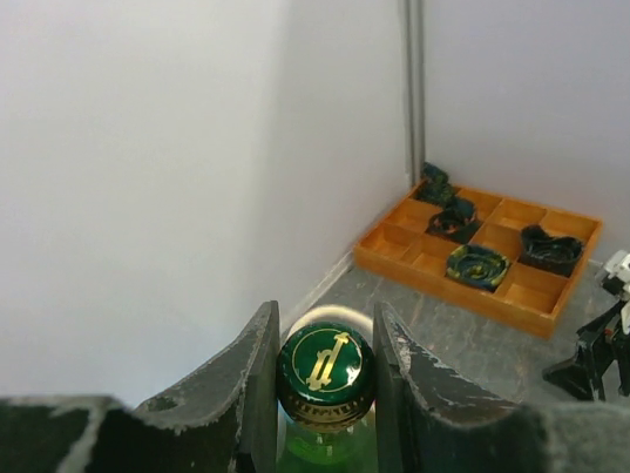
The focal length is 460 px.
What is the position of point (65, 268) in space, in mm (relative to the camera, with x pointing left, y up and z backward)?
(252, -32, -469)

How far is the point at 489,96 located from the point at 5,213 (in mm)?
715

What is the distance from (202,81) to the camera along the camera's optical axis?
0.519 metres

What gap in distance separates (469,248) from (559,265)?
13.6 cm

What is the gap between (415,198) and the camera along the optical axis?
0.910 meters

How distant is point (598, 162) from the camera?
716mm

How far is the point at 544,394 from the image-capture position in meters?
0.579

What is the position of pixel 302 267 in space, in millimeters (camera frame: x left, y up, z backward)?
(20, -50, -752)

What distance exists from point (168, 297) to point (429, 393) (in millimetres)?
536

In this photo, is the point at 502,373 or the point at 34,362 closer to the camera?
the point at 34,362

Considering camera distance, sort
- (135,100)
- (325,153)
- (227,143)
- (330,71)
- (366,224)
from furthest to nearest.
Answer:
(366,224) → (325,153) → (330,71) → (227,143) → (135,100)

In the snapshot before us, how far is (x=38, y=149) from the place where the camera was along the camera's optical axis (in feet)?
1.374

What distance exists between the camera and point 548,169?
2.561 feet

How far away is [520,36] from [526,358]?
19.09 inches

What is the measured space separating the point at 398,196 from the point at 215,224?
47.0 centimetres

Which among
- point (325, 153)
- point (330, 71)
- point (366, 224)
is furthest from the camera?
point (366, 224)

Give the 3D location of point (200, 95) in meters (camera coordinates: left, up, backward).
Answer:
(0.128, 0.157, -0.522)

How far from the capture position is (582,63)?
25.92 inches

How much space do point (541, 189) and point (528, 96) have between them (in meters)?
0.171

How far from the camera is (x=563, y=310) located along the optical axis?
26.86 inches

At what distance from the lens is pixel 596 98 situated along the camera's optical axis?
2.200ft

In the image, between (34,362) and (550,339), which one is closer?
(34,362)

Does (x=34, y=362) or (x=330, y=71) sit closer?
(x=34, y=362)
